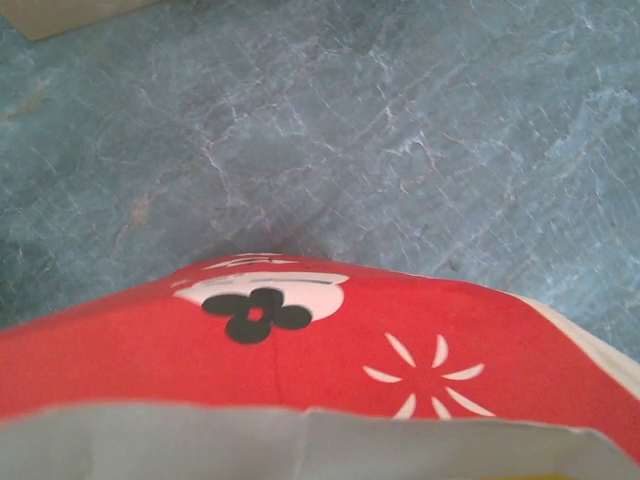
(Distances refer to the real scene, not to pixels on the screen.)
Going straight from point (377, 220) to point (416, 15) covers 0.162 m.
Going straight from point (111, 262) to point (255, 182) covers 0.114 m.
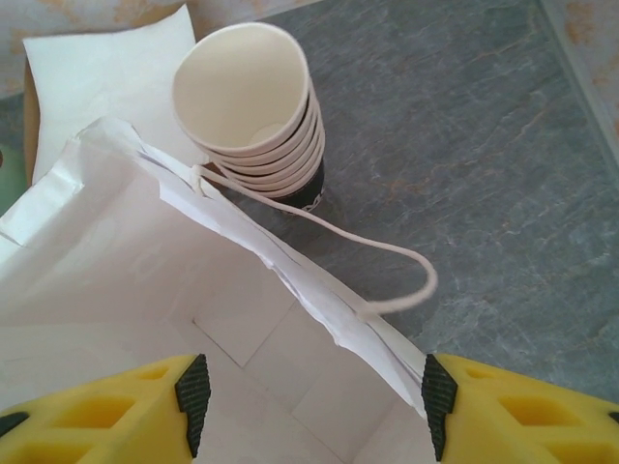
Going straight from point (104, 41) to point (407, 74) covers 0.358 m.
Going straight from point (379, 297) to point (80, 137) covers 0.293 m.
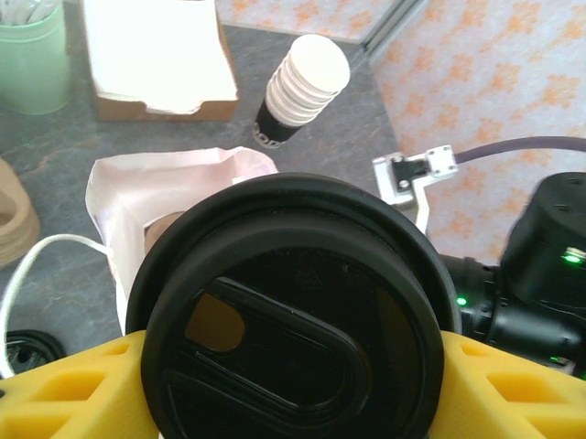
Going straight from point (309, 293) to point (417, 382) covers 0.032 m.
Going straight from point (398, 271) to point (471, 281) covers 0.184 m.
